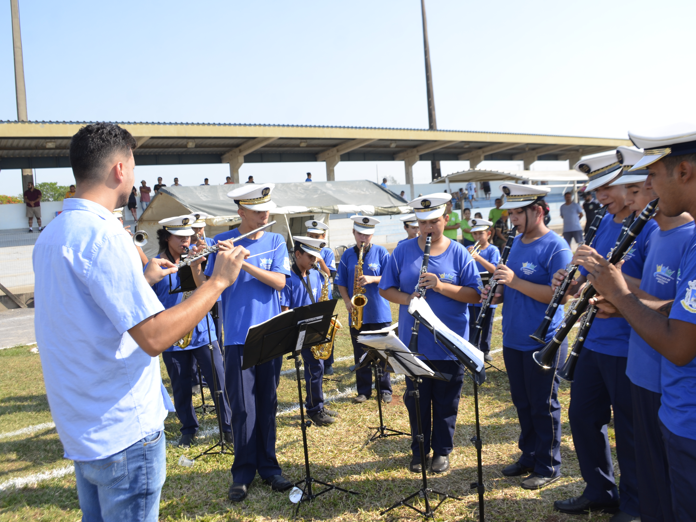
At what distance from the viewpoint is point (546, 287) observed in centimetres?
379

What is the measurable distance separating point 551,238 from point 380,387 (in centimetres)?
289

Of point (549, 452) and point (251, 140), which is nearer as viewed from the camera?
point (549, 452)

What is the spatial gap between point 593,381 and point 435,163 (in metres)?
27.0

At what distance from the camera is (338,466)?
4.42m

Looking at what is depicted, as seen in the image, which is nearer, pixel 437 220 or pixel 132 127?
pixel 437 220

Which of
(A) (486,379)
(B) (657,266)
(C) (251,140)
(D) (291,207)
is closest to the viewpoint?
(B) (657,266)

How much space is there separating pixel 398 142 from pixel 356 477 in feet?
72.3

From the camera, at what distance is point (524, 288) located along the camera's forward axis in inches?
151

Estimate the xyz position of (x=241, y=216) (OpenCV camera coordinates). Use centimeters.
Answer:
(-90, -37, 397)

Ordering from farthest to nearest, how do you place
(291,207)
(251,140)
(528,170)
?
(528,170) > (251,140) > (291,207)

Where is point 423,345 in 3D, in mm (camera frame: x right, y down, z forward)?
(650, 728, 4122)

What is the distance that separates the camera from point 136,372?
6.25 feet

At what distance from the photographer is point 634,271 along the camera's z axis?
130 inches

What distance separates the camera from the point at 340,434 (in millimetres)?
5144

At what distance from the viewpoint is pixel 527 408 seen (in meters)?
4.12

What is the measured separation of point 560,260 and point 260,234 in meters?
2.52

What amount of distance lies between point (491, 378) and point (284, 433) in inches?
119

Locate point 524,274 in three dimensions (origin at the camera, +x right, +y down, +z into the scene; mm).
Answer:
(1454, 111, 3970)

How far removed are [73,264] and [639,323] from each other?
93.2 inches

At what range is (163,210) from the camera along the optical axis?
14.5 metres

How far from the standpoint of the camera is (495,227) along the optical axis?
38.9 feet

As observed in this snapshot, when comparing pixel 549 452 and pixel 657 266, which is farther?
pixel 549 452
